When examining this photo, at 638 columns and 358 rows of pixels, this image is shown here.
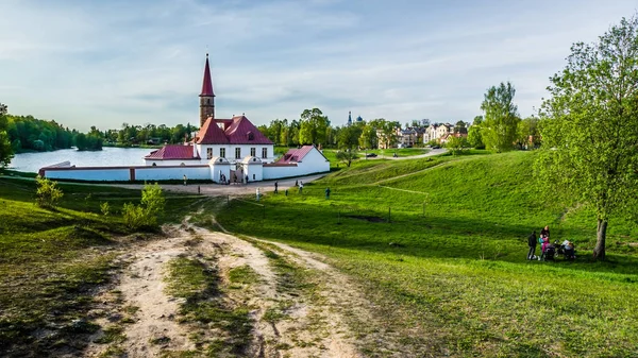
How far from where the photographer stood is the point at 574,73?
23.8m

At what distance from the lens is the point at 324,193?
44031 millimetres

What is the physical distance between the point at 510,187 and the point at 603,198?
1749cm

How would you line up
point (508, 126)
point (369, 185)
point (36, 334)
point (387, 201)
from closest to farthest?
point (36, 334) → point (387, 201) → point (369, 185) → point (508, 126)

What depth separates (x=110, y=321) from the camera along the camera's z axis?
925 cm

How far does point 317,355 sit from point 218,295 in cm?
427

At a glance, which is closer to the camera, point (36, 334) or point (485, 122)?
point (36, 334)

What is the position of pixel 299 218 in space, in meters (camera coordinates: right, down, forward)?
(-1.43, 2.86, 31.38)

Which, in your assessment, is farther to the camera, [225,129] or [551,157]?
[225,129]

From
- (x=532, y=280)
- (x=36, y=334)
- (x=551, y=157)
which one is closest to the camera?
(x=36, y=334)

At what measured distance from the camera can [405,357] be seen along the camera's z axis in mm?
8172

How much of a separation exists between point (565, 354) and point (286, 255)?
37.3ft

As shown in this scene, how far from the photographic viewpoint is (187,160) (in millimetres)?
62781

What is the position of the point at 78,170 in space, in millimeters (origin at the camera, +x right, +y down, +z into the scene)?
(-27807, -982, 49875)

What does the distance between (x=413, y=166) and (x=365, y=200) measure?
1457 centimetres

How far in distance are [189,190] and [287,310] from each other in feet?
126

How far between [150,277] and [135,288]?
3.80 ft

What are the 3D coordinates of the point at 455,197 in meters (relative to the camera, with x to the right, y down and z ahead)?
(12.46, 1.65, 39.41)

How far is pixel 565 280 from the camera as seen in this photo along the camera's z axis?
16.4m

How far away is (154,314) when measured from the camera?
9750 millimetres

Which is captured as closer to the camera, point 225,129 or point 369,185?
point 369,185

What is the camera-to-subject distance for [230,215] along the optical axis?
3309 centimetres

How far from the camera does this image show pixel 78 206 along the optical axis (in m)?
29.5
